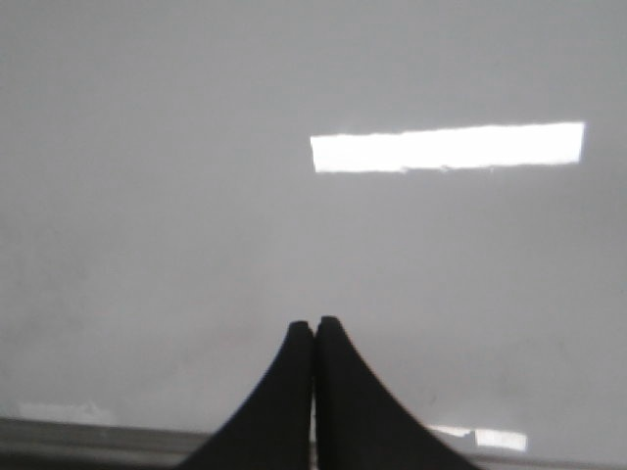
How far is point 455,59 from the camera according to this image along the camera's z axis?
0.31 m

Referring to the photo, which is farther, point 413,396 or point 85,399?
point 85,399

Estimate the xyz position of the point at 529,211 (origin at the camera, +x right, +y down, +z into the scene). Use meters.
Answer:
(0.122, -0.008, 0.277)

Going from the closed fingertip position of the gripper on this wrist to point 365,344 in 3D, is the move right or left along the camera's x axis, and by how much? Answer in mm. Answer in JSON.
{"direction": "right", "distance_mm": 27}

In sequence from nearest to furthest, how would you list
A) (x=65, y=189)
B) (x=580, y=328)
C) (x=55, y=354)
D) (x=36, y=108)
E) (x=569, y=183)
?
(x=580, y=328) < (x=569, y=183) < (x=55, y=354) < (x=65, y=189) < (x=36, y=108)

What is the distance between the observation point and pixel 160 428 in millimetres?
274

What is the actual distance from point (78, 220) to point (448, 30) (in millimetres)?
276

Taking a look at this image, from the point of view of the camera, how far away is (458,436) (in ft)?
0.82

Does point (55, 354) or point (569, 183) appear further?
point (55, 354)

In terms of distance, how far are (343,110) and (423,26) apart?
7.8 centimetres

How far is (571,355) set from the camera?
0.823 feet

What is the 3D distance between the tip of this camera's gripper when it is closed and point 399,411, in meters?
0.04

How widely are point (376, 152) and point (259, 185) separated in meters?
0.08

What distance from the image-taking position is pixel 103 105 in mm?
348

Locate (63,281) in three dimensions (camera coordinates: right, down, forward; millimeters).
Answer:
(-164, 37, 312)

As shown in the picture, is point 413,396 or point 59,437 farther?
point 59,437

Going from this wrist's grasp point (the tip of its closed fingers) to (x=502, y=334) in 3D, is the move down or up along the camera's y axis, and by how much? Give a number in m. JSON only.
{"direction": "down", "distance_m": 0.027}

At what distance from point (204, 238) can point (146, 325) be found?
0.207ft

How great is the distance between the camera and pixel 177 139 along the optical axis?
13.02 inches

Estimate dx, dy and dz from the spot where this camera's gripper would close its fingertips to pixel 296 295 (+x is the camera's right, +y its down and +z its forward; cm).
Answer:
(-1.3, 1.0, 16.8)

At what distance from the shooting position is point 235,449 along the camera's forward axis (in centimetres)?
6.5

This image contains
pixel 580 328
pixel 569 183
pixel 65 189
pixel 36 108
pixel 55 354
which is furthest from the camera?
pixel 36 108

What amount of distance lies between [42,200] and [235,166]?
0.453ft

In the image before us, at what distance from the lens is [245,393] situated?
27.3cm

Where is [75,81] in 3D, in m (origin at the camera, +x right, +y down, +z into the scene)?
(-0.179, -0.106, 0.358)

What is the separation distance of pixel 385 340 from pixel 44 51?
33.3 centimetres

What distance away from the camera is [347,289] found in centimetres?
28.1
